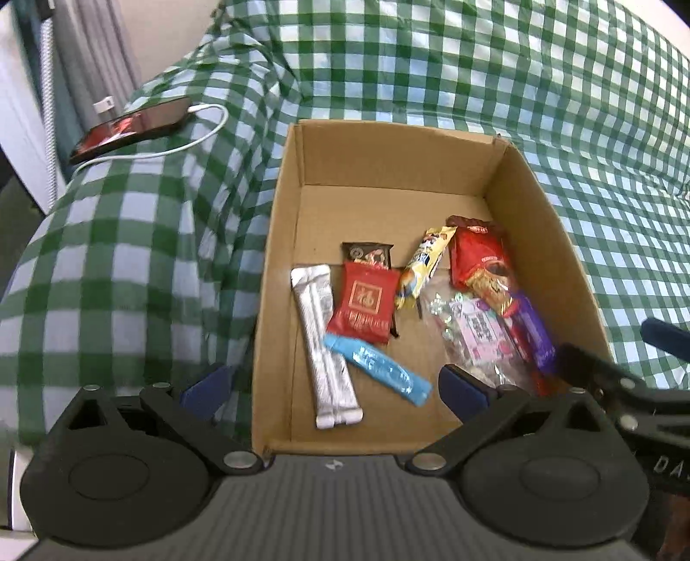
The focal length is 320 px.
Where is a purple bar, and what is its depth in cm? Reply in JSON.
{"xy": [533, 335], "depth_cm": 27.4}
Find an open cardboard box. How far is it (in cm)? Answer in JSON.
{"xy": [544, 225], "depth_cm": 29.3}
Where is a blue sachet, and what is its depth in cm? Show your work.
Pixel: (377, 371)
Edge pixels: (370, 377), (385, 354)
Size in pixels = sqrt((385 - 370)^2 + (377 - 354)^2) = 27 px
Real size: about 2.5 cm
Depth = focal length * real size / size in pixels = 320 * 2.5 / 27 = 29.6 cm
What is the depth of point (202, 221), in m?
0.308
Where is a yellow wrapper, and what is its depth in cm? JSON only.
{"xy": [421, 270], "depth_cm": 32.3}
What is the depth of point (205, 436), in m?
0.066
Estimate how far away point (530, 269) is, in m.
0.320
